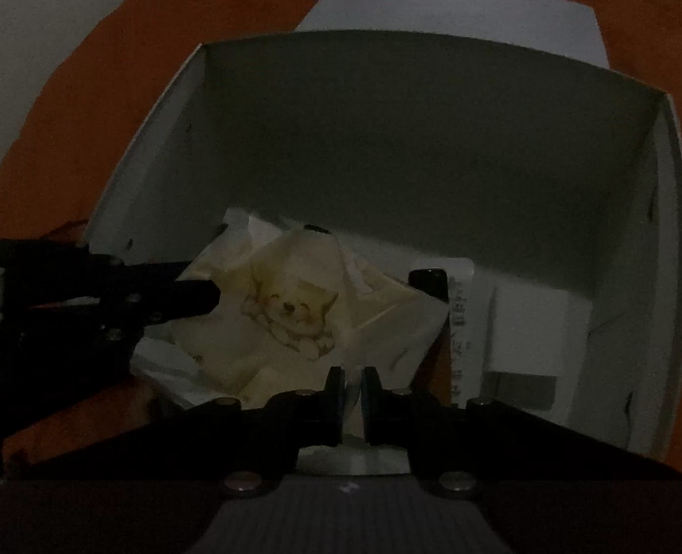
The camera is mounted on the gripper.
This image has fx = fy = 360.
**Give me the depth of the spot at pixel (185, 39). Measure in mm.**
488 millimeters

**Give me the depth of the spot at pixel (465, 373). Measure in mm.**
222 millimeters

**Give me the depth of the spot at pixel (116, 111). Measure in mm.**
455 millimeters

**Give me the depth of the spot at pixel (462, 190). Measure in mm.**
266 millimeters

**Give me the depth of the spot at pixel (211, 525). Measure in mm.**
44 millimeters

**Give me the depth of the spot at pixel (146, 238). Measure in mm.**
240 millimeters

